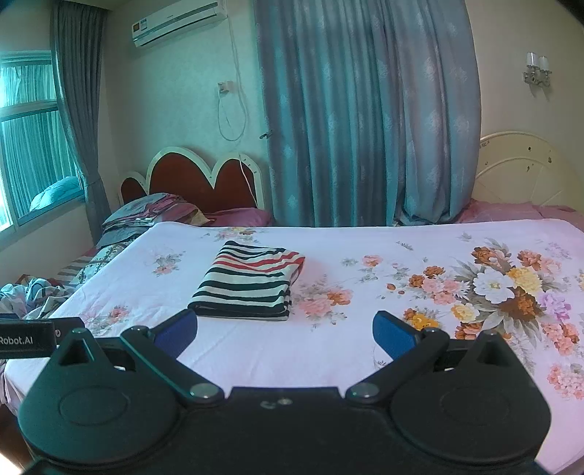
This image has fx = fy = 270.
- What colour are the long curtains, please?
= Greyish blue
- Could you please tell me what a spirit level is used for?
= A spirit level is used to check whether a surface is perfectly horizontal or vertical.
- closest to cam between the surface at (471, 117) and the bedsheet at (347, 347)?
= bedsheet at (347, 347)
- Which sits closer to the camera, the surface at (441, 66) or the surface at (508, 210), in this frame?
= surface at (441, 66)
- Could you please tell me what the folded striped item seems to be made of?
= Soft fabric
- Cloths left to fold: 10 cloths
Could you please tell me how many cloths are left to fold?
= There are 10 cloths left to fold.
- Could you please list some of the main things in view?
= I can see a floral-covered surface, a folded striped item, curtains, a window, headboards, an air conditioner, a wall lamp and a black gripper.
